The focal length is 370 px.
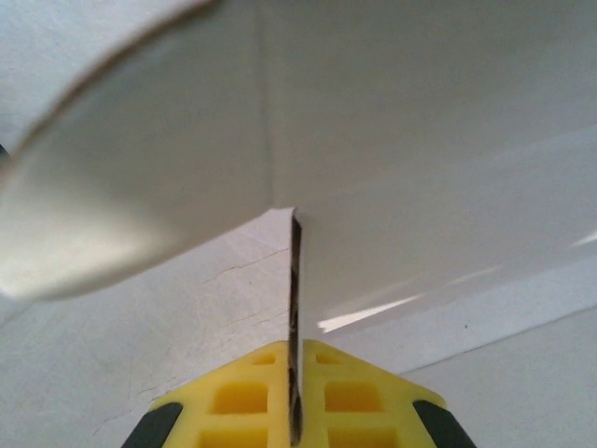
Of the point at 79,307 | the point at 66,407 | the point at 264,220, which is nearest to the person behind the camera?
the point at 66,407

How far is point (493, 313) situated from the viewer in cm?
18.6

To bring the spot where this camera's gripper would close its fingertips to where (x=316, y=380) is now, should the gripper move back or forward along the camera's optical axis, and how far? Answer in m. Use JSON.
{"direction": "back", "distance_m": 0.023}

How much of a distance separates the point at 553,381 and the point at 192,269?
18.7 centimetres

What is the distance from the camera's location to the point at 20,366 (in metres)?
0.155

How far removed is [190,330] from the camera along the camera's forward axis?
17.1 centimetres

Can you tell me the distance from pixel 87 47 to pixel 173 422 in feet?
0.990

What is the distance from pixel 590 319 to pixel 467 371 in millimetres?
82

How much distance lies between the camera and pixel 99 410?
0.150m

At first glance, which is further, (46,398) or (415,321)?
(415,321)

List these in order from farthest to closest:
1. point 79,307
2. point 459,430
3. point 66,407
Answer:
point 79,307
point 66,407
point 459,430

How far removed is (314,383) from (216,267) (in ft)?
0.420

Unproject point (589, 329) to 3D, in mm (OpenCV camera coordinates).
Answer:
(158, 56, 193)

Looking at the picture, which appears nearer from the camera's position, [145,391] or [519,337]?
[145,391]

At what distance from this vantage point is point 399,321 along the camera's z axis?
7.09 inches

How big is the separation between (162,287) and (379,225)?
10.9cm

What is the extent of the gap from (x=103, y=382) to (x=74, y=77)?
0.208 metres

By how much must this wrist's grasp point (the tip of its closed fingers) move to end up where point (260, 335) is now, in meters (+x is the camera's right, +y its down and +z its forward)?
(-0.016, 0.017, 0.081)

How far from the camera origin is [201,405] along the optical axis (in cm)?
6.3

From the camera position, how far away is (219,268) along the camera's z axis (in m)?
0.189

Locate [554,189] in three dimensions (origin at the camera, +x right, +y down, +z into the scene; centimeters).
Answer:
(11.8, -1.6, 16.3)

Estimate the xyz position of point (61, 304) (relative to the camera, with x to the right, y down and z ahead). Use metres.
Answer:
(-0.109, 0.037, 0.171)

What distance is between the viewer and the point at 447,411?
0.061 m

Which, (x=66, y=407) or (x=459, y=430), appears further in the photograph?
(x=66, y=407)

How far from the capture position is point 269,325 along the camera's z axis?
17.6 cm

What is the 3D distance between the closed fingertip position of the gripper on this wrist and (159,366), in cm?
9.5

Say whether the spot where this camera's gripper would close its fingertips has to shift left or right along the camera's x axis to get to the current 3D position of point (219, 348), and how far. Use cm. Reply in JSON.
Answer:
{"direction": "left", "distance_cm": 3.5}
